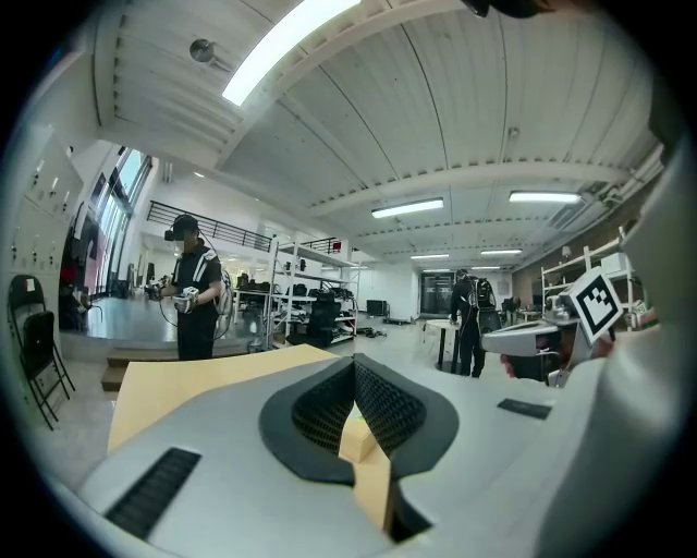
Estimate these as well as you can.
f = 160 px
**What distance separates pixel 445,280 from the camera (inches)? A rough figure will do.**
It's about 220 in away.

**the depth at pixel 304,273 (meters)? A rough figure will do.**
About 2.53 m.

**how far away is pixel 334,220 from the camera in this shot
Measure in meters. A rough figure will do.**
About 3.61 m.

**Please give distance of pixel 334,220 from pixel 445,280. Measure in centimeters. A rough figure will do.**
It's about 459 cm.

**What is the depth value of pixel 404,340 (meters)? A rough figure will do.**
That's 3.78 m.

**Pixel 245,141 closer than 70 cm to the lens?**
no

